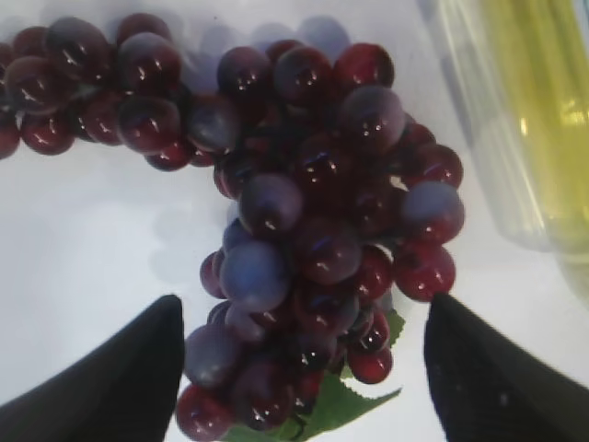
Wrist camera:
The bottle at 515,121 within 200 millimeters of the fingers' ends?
yes

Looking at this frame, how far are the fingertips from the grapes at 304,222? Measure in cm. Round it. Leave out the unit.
3

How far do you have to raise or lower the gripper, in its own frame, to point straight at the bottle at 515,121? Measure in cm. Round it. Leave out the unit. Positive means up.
4

